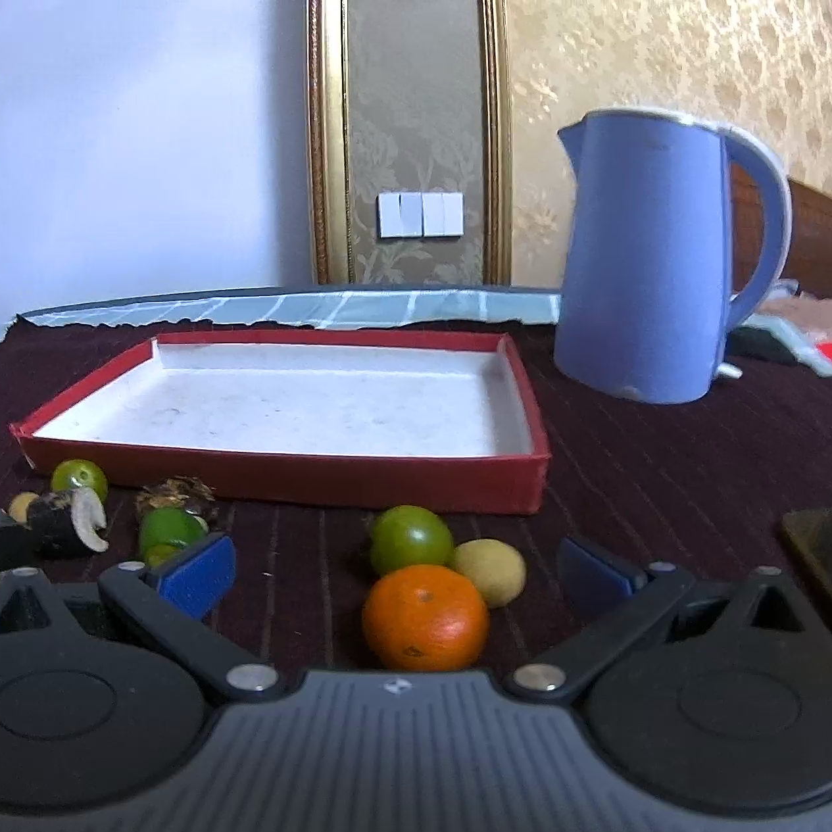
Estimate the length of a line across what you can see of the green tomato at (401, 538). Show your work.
Real size ≈ 3.2 cm
Endpoints: (371, 543), (449, 531)
Apparent size = √((449 - 371)² + (543 - 531)²) = 79 px
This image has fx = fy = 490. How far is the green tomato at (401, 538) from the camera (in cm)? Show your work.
Distance = focal length × real size / apparent size = 490 × 3.2 / 79 = 19.8 cm
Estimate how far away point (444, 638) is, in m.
0.147
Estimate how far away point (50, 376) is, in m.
0.440
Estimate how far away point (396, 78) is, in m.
0.812
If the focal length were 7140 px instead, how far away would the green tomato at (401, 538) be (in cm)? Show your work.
Distance = focal length × real size / apparent size = 7140 × 3.2 / 79 = 289.2 cm
